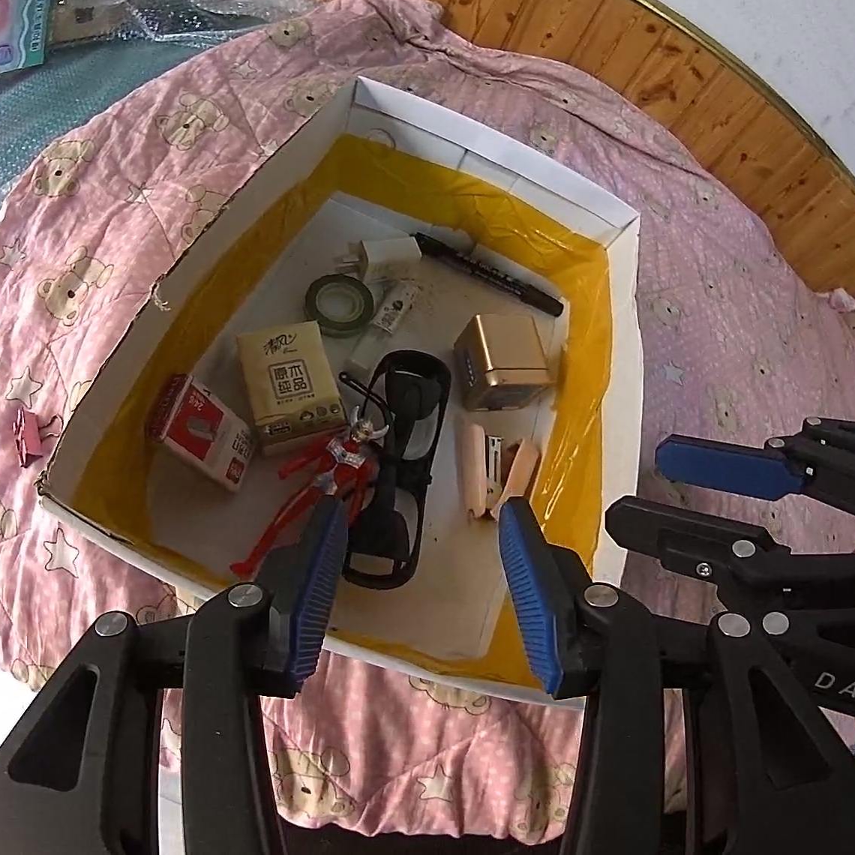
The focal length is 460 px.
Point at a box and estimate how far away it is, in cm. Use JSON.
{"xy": [286, 369], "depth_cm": 26.7}
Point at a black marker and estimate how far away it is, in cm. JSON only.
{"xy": [431, 247], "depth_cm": 36.0}
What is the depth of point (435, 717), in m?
0.224
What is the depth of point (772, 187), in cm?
53.5
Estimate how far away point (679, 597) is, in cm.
30.5
